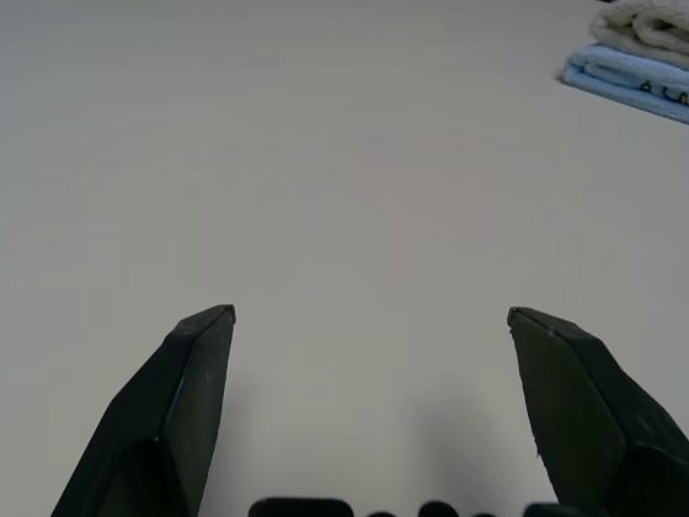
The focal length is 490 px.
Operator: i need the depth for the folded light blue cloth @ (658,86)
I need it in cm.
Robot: 39.3 cm
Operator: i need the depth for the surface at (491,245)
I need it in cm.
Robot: 26.2 cm
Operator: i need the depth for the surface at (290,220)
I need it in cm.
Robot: 26.6 cm
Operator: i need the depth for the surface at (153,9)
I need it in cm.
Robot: 54.2 cm
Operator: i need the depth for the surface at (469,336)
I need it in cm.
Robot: 21.5 cm
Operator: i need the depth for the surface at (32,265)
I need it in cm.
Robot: 22.8 cm
